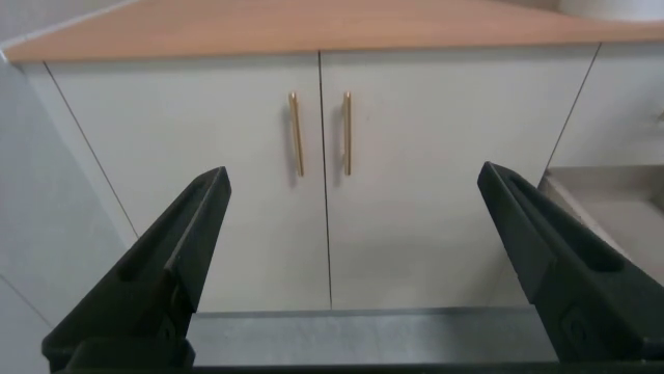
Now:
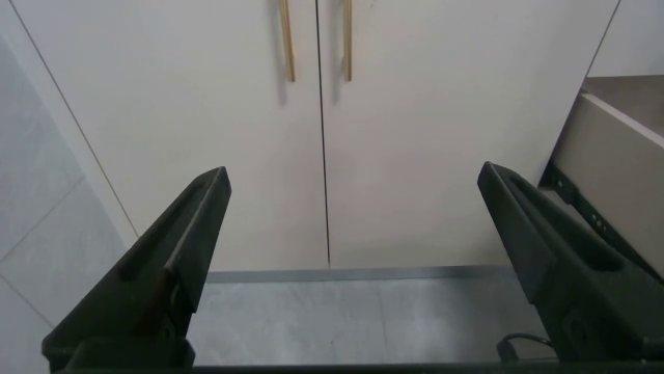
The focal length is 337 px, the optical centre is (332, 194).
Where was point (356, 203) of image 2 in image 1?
[355, 259]
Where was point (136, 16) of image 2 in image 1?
[171, 124]
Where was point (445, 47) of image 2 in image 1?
[430, 145]
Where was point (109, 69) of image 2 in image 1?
[146, 161]
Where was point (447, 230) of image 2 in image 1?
[435, 279]
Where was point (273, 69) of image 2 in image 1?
[285, 162]
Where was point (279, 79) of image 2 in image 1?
[290, 168]
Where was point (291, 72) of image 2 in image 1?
[300, 167]
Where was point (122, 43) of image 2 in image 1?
[158, 143]
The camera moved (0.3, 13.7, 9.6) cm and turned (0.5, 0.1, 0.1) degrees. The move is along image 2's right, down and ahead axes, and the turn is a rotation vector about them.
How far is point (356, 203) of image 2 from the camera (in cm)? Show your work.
Match in image 1: (355, 259)
Lens distortion: small
Without the rotation = (355, 259) rotated by (-0.5, -0.1, -0.1) degrees = (355, 262)
Disparity in y = 262 - 203 = 59 px
Pixels from centre = 262 - 194 = 68 px
Depth = (focal length * move down - pixels from centre * move ahead) / disparity = (337 * 13.7 - 68 * 9.6) / 59 = (4616.9 - 652.8) / 59 = 3964.1 / 59 = 67.2 cm
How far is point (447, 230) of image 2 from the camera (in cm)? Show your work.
Match in image 1: (435, 279)
Lens distortion: small
Without the rotation = (435, 279) rotated by (-0.5, -0.1, -0.1) degrees = (435, 282)
Disparity in y = 282 - 230 = 52 px
Pixels from centre = 282 - 194 = 88 px
Depth = (focal length * move down - pixels from centre * move ahead) / disparity = (337 * 13.7 - 88 * 9.6) / 52 = (4616.9 - 844.8) / 52 = 3772.1 / 52 = 72.5 cm
